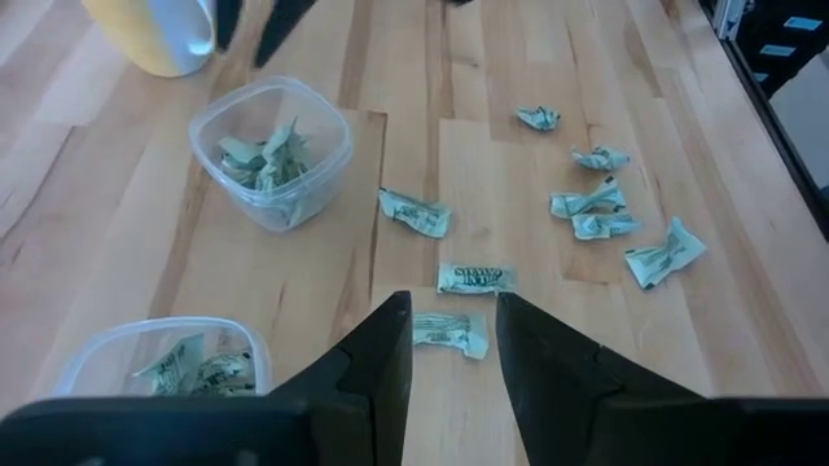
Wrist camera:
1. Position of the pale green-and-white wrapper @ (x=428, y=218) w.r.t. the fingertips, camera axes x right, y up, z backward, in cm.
(-0.3, 3.2, -18.4)
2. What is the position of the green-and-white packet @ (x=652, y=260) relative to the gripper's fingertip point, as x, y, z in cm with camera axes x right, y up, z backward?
(15.7, 0.2, -18.8)
